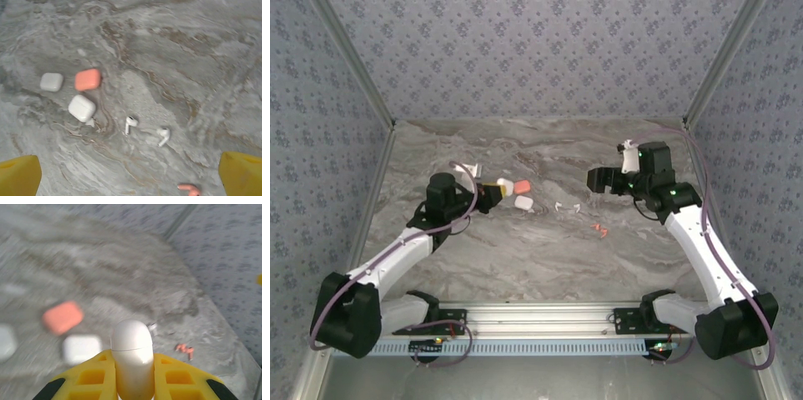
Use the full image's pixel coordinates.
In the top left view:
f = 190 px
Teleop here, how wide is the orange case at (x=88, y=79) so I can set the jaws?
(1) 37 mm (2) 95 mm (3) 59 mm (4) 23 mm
(3)
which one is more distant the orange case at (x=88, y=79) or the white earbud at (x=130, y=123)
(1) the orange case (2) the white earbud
(1)
